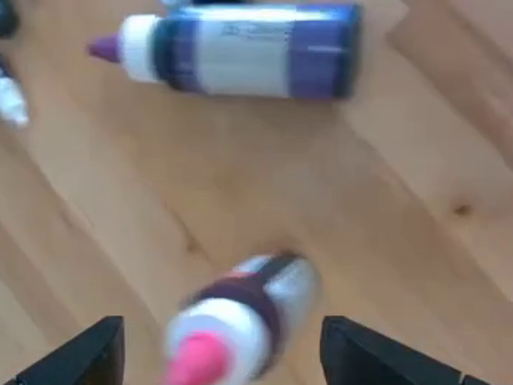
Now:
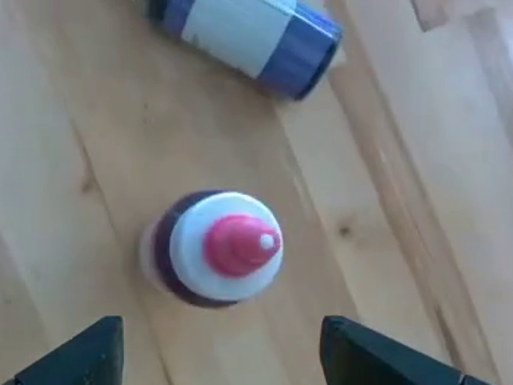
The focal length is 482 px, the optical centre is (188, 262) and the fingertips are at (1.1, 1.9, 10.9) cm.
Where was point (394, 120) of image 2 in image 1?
[497, 47]
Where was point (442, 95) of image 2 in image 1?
out of view
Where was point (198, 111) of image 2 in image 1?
[259, 145]
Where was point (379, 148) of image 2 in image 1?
[486, 93]
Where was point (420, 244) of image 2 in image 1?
out of view
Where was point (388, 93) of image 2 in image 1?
[476, 20]
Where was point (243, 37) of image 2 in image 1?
[253, 67]
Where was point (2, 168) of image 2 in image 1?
[129, 255]
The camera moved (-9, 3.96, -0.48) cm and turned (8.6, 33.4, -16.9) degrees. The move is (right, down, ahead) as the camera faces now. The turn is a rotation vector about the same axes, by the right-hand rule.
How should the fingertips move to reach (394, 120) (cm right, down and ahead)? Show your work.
In image 1: (497, 47)
Lens distortion: small
Corrected for the turn = (497, 47) rotated by (-8.6, -33.4, 16.9) degrees = (208, 199)
Shift in x = 208 - 394 = -186 px
Pixels from centre = 208 - 188 = 20 px
Depth = (focal length · move right - pixels from centre · move ahead) / shift = (482 · (-9) - 20 · (-0.48)) / (-186) = (-4338 - (-9.6)) / (-186) = -4328.4 / (-186) = 23.3 cm
Right of the camera = (x - centre x) · depth / focal length = (394 - 188) · 23.3 / 482 = 10.0 cm
Down from the camera = (y - centre y) · depth / focal length = (120 - 262) · 23.3 / 482 = -6.9 cm
Offset = (right, down, depth) - fingertips = (10.0, -6.9, 23.3) - (1.1, 1.9, 10.9) = (8.9, -8.8, 12.4) cm
Between the fingers? no
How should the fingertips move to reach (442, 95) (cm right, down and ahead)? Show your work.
In image 1: out of view, so can't triangulate
Estimated depth ≈ 23.8 cm
Right of the camera ≈ 12.7 cm
Down from the camera ≈ -8.4 cm
Offset = (right, down, depth) - fingertips = (12.7, -8.4, 23.8) - (1.1, 1.9, 10.9) = (11.6, -10.3, 12.9) cm
Between the fingers? no
